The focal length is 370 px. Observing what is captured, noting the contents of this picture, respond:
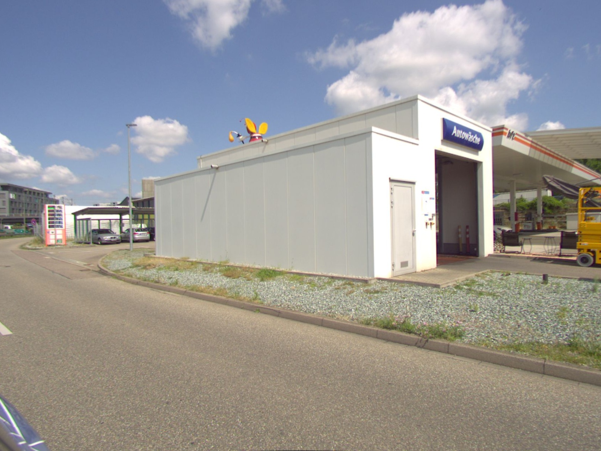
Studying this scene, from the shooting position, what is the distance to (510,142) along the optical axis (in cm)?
1723

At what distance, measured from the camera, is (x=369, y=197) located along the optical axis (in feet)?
26.9

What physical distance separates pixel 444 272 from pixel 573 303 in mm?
3853

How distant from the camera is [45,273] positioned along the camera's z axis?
14.2m

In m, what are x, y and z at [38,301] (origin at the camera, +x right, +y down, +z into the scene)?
(-5.76, 1.62, 8.28)

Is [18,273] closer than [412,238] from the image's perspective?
No

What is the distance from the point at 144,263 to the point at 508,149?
16.8 metres

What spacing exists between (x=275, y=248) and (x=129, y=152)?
617 inches

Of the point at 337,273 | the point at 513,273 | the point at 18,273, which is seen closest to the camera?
the point at 337,273

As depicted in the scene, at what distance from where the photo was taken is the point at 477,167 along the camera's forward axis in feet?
44.5

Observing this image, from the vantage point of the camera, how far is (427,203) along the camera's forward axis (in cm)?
982

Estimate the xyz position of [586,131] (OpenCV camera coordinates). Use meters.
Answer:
(13.66, -4.38, 17.82)

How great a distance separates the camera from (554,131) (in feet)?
61.7

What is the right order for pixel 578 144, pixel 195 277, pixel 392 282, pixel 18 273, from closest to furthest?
pixel 392 282
pixel 195 277
pixel 18 273
pixel 578 144

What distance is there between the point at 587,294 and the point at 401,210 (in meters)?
3.84

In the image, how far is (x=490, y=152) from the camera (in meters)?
13.1

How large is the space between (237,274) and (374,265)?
3784 millimetres

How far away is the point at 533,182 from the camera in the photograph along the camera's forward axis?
1347 inches

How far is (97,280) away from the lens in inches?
470

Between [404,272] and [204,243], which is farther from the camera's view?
[204,243]

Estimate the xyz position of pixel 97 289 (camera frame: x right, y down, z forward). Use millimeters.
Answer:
(-5488, 1672, 10165)

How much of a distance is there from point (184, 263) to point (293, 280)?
5921 millimetres

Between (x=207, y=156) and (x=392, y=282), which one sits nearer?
(x=392, y=282)
